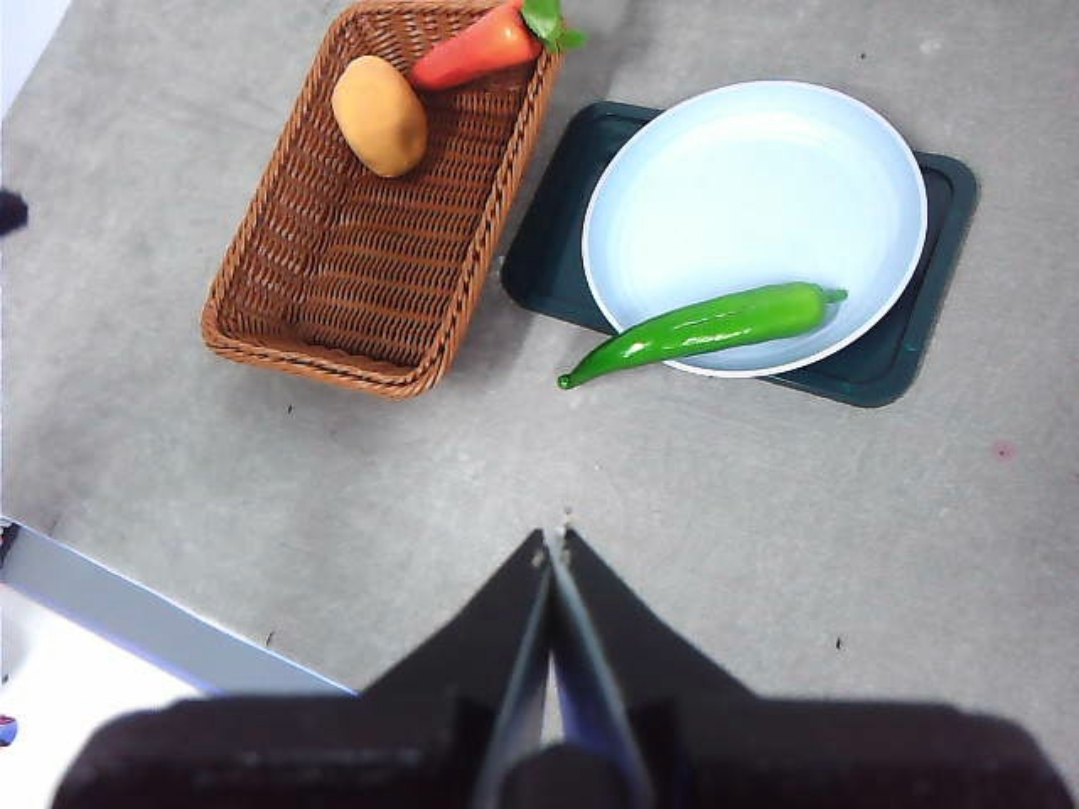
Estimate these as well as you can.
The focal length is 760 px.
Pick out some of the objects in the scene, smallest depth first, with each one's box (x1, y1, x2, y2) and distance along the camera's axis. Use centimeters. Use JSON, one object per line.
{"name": "green chili pepper", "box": [558, 281, 846, 389], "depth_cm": 42.2}
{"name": "red chili pepper", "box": [408, 0, 585, 91], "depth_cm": 47.9}
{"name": "white plate", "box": [582, 81, 927, 378], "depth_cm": 48.5}
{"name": "dark green tray", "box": [501, 101, 976, 406], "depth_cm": 51.6}
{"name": "brown wicker basket", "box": [202, 0, 558, 398], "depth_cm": 55.4}

